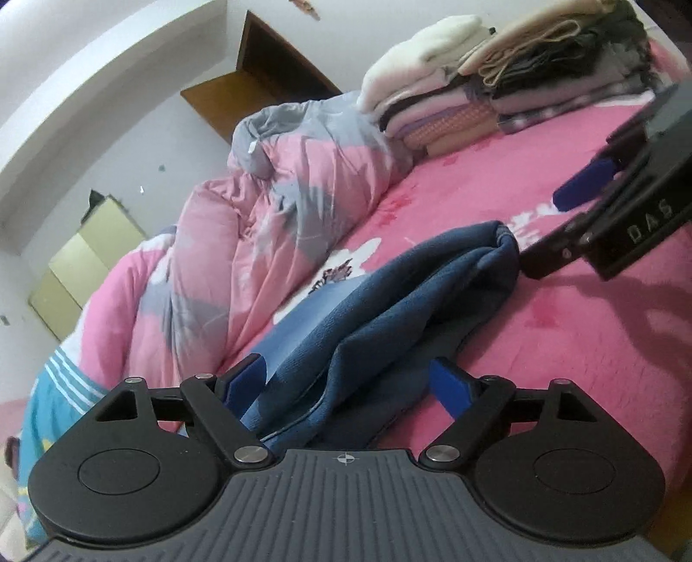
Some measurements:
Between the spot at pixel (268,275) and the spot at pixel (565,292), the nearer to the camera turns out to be the spot at pixel (565,292).
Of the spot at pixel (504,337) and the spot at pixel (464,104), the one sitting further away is the spot at pixel (464,104).
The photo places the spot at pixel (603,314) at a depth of 11.9 centimeters.
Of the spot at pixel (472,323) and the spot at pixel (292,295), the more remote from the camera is the spot at pixel (292,295).
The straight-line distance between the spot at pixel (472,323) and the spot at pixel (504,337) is 2.1 centimeters.
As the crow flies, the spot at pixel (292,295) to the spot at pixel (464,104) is 46.1 centimeters.
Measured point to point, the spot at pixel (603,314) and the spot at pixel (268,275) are 54.0 centimeters apart.
